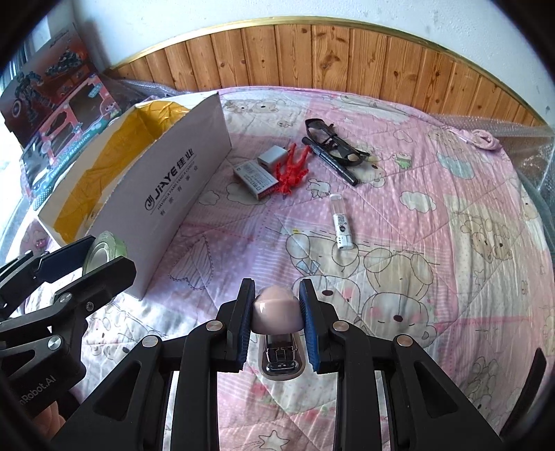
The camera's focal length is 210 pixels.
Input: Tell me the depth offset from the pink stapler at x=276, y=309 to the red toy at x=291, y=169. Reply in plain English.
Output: 22.2 cm farther.
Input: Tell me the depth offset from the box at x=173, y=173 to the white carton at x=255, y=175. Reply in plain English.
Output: 6.2 cm farther.
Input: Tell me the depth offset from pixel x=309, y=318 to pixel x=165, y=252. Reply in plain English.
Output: 18.1 cm farther.
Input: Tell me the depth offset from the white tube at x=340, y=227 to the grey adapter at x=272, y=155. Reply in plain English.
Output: 7.1 cm farther.
